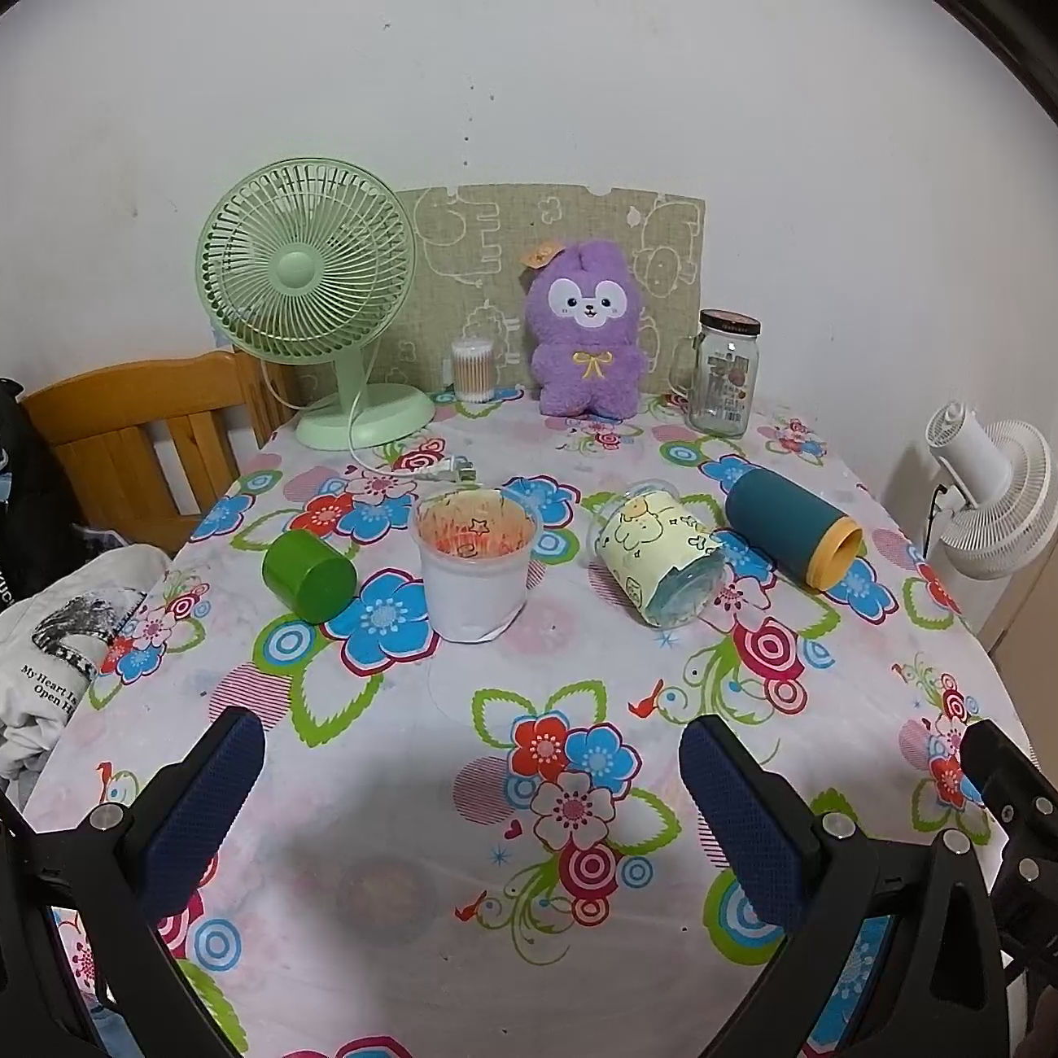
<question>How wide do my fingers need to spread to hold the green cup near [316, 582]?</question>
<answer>6.7 cm</answer>
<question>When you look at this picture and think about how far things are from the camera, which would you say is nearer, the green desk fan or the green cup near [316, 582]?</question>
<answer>The green cup</answer>
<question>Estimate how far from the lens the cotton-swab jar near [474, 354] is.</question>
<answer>58.5 cm</answer>
